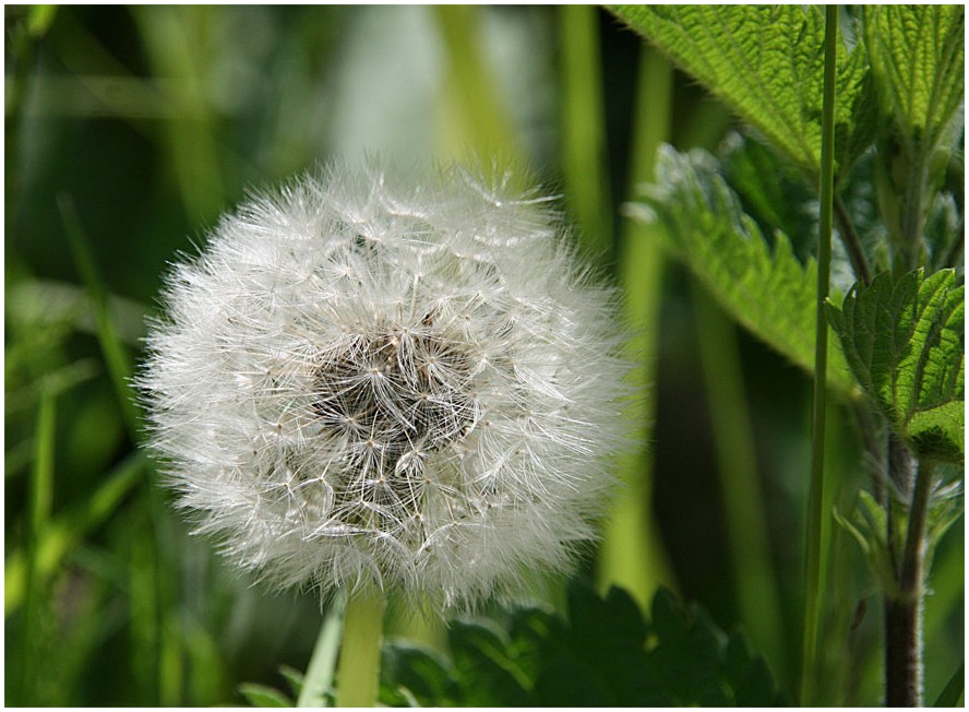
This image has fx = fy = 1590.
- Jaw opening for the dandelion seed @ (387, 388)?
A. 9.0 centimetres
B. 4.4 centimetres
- B. 4.4 centimetres
